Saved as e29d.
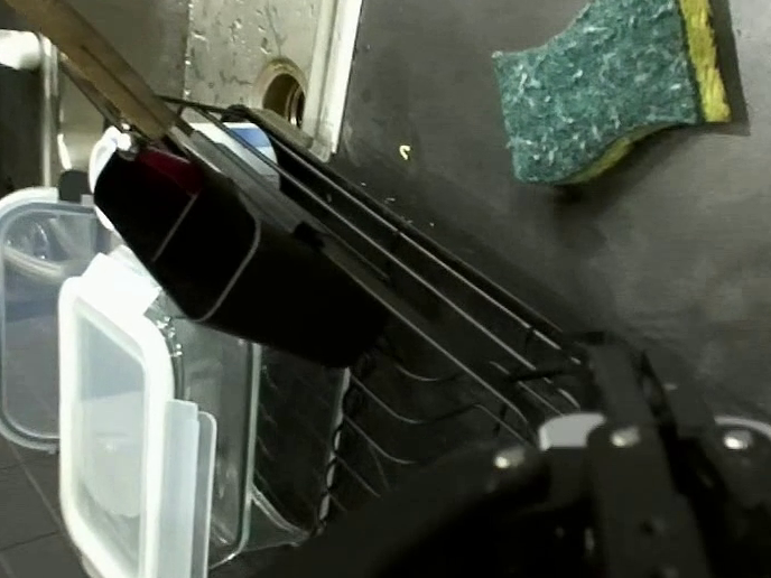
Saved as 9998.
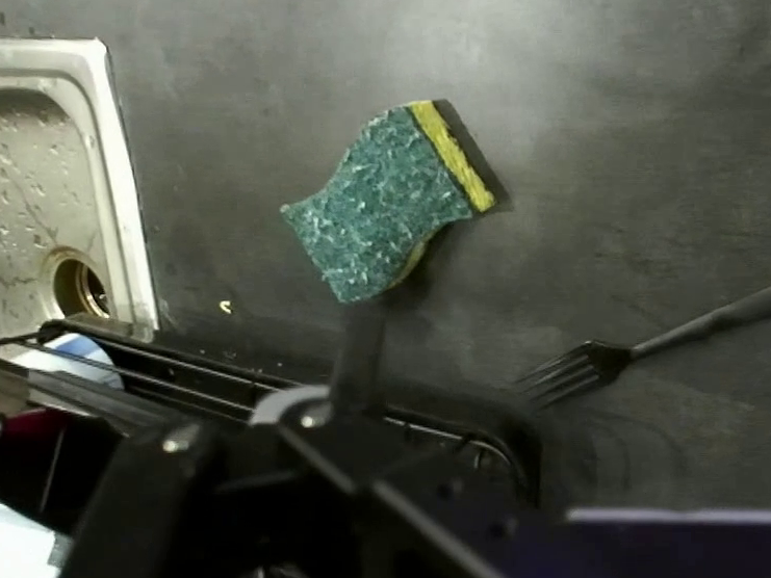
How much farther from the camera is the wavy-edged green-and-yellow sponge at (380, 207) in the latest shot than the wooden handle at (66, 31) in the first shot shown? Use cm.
12.5 cm
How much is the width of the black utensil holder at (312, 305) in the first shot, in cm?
approximately 5.4 cm
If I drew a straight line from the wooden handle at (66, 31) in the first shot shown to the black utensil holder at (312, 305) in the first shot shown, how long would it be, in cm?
approximately 14.6 cm
